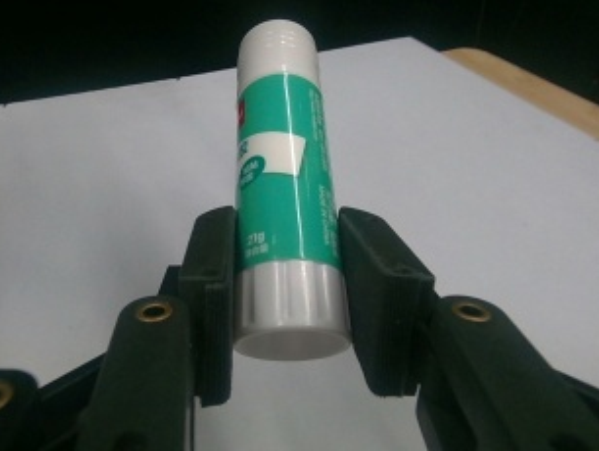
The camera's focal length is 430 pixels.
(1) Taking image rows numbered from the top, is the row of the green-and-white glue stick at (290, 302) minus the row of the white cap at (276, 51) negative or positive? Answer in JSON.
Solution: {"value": "positive"}
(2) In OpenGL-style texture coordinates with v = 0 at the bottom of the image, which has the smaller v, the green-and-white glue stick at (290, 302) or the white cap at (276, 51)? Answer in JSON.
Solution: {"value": "the green-and-white glue stick"}
